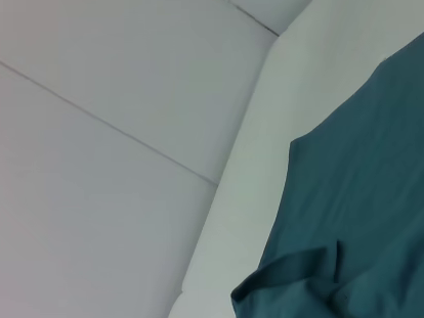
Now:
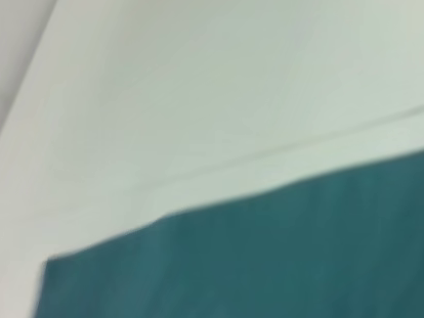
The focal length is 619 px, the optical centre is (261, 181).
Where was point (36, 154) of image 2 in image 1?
[236, 220]
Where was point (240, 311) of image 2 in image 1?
[407, 295]
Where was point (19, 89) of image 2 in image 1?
[223, 175]
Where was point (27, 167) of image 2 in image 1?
[229, 232]
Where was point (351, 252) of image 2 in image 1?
out of view
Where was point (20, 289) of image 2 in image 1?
out of view
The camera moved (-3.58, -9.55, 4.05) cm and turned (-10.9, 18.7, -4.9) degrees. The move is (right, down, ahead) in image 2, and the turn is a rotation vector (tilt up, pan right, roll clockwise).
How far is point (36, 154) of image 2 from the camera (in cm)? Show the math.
In image 1: (236, 220)
Lens distortion: small
Without the rotation = (236, 220) rotated by (10.9, -18.7, 4.9) degrees = (24, 88)
Parallax in y = 88 - 154 = -66 px
Pixels from centre = 88 - 181 = -93 px
Depth = (focal length * move down - pixels from centre * move ahead) / parallax = (619 * (-9.55) - (-93) * 4.05) / (-66) = (-5911.45 - (-376.65)) / (-66) = -5534.8 / (-66) = 83.9 cm
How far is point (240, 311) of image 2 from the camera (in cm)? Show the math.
In image 1: (407, 295)
Lens distortion: small
Without the rotation = (407, 295) rotated by (10.9, -18.7, 4.9) degrees = (196, 177)
Parallax in y = 177 - 311 = -134 px
Pixels from centre = 177 - 181 = -4 px
Depth = (focal length * move down - pixels from centre * move ahead) / parallax = (619 * (-9.55) - (-4) * 4.05) / (-134) = (-5911.45 - (-16.2)) / (-134) = -5895.25 / (-134) = 44.0 cm
